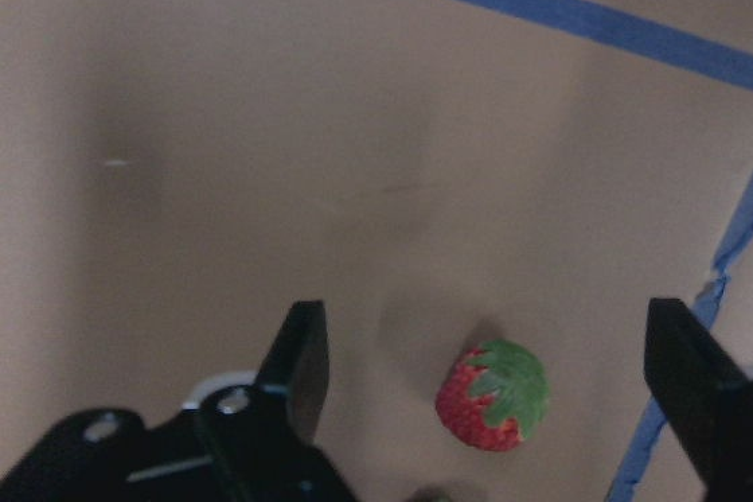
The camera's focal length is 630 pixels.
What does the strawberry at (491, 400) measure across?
A gripper closing on the strawberry at (491, 400) needs an opening of about 3.0 centimeters.
